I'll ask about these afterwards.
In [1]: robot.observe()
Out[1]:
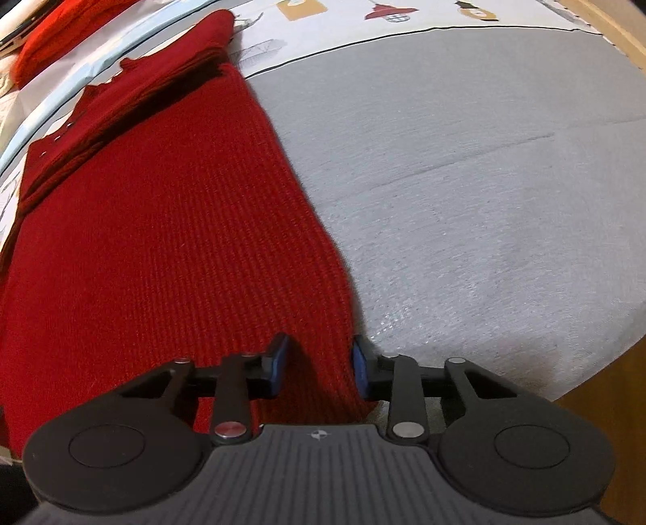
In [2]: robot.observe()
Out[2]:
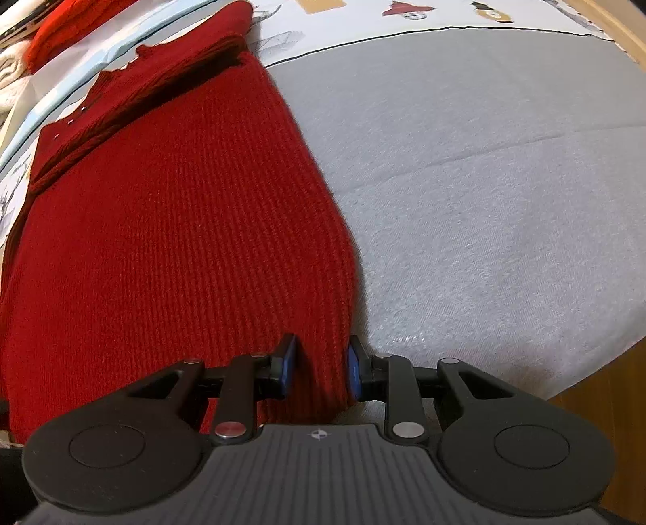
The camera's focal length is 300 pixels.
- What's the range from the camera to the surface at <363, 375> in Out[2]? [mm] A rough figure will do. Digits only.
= 96
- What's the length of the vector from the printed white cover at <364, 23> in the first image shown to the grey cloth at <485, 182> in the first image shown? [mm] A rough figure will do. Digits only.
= 301
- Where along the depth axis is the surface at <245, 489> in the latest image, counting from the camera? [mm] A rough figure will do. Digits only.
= 41
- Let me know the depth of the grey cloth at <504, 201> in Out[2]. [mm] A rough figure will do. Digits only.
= 179
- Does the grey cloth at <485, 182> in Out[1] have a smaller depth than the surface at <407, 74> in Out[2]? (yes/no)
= Yes
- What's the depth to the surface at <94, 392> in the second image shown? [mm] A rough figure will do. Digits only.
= 157
